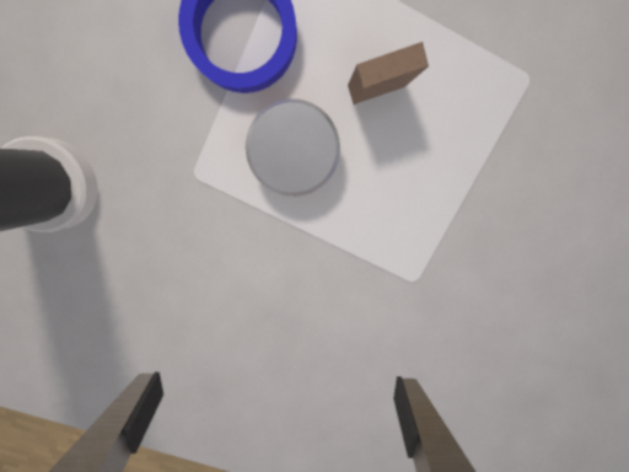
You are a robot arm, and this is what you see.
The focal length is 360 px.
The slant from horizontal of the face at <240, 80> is 3 degrees.
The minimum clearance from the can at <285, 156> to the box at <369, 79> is 28 mm.
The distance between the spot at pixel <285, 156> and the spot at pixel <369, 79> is 94 mm.
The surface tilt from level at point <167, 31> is 0 degrees.
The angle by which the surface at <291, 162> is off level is 0 degrees.
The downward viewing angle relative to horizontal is 79 degrees.
